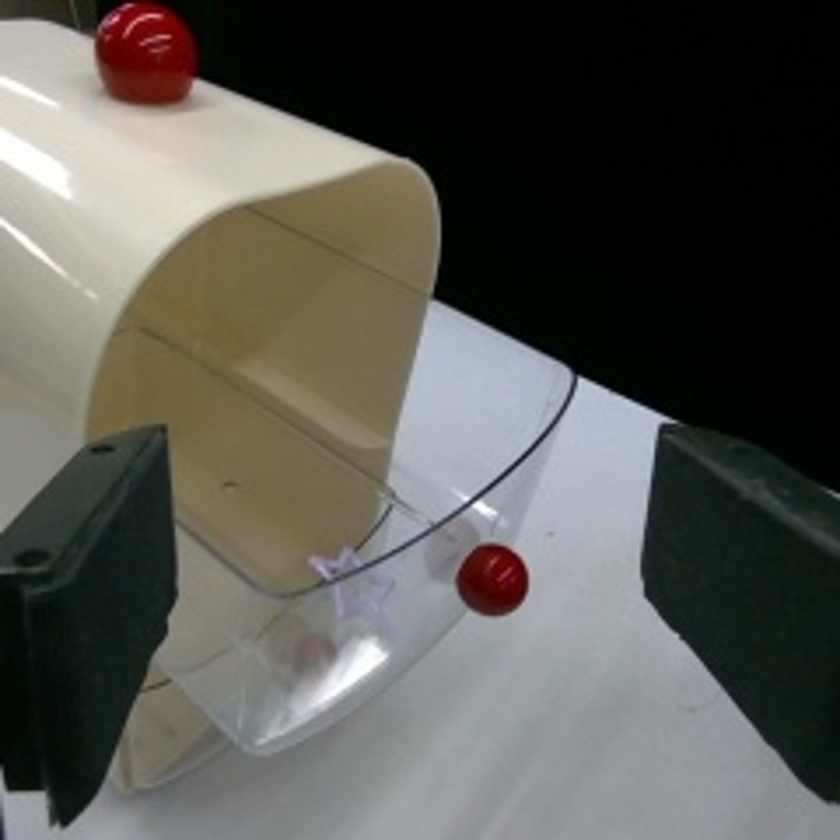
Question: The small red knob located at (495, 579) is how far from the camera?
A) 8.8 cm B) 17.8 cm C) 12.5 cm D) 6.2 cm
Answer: B)

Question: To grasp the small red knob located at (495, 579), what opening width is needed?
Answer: 1.5 cm

